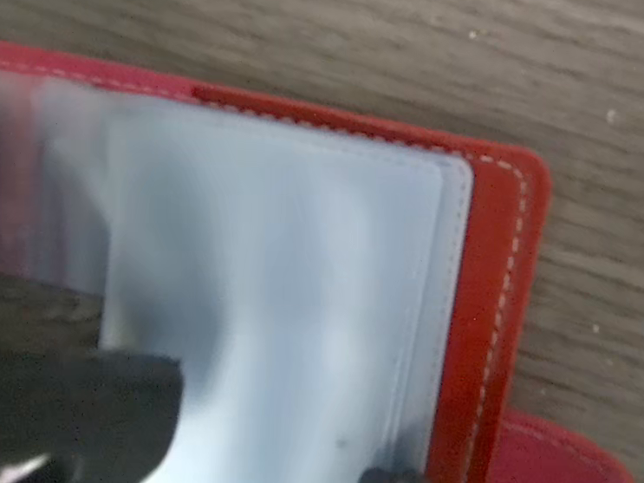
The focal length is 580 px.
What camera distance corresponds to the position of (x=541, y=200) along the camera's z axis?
88 millimetres

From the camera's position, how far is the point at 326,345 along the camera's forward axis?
3.67 inches

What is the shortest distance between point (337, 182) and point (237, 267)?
20mm

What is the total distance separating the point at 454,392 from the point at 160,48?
70 mm

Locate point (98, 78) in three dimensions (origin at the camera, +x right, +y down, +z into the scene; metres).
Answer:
(-0.035, -0.025, 0.098)

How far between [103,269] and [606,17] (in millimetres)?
86

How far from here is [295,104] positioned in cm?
9.4

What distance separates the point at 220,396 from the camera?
0.100m

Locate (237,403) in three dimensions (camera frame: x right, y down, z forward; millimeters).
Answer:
(-13, 23, 99)

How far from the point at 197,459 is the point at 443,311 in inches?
1.84

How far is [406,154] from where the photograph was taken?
84 mm

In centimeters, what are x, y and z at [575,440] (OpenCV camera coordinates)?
(4.2, 3.1, 9.6)

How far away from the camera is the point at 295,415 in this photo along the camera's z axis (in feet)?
0.319

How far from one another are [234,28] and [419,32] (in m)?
0.030

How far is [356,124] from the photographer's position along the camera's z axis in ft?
0.303

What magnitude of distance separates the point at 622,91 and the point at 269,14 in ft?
0.186

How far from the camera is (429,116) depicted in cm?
9.0

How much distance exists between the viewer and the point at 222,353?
0.322 ft
